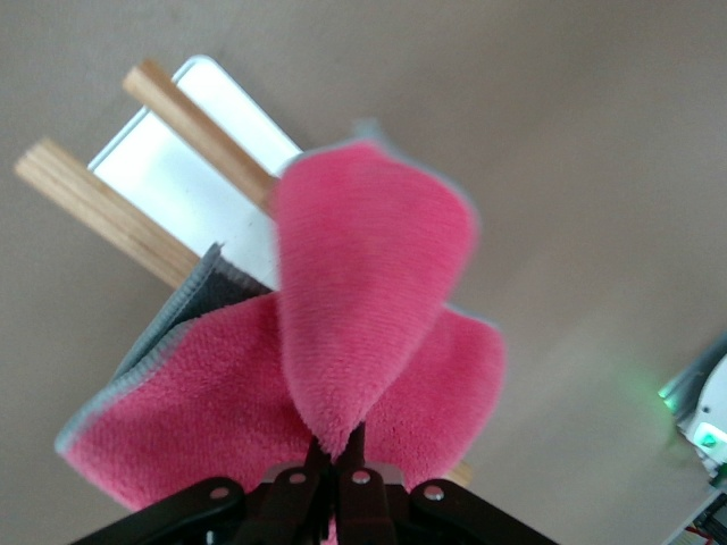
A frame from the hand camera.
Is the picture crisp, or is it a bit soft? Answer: A bit soft and blurry
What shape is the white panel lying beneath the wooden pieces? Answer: Rectangular with rounded corners
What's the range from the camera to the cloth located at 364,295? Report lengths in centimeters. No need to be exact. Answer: about 17 cm
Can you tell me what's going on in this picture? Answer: A black gripper is holding or touching a fluffy pink cloth with grey edging, above a white panel and wooden bars on a plain brownish-grey surface, with a device glowing green off to the right.
